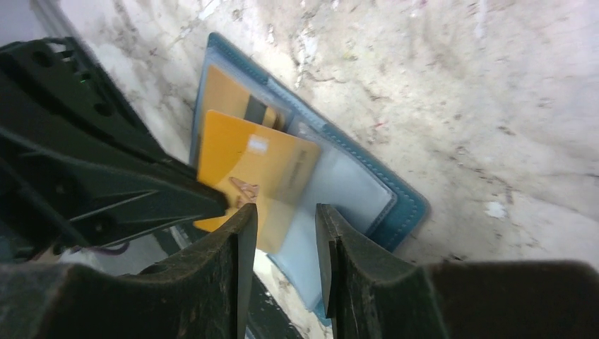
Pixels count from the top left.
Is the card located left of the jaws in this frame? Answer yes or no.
Yes
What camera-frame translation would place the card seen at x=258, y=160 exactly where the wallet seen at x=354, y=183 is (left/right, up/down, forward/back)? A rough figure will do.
Right by 2 inches; down by 0 inches; back by 1 inch
